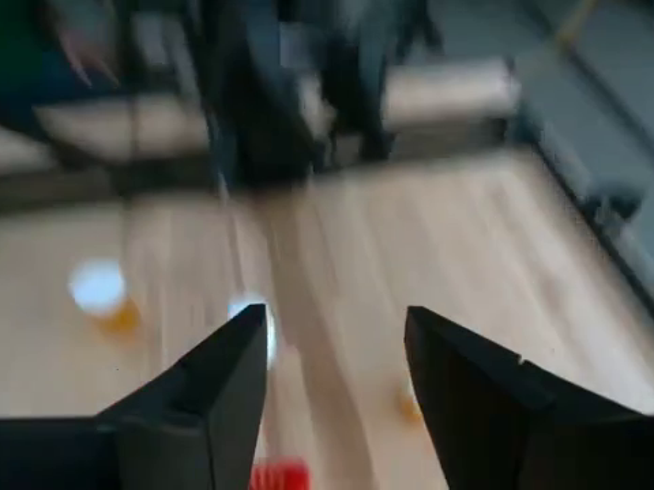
Query: Which sits further from the lens, the spot at pixel (533, 414) or the spot at pixel (89, 286)?
Result: spot at pixel (89, 286)
Query: From the camera, how far is the spot at pixel (292, 119)? Give it in meters.
Result: 0.211
Query: How far off is the spot at pixel (545, 98) from whoever took this picture? Give it in meters.
Result: 2.186
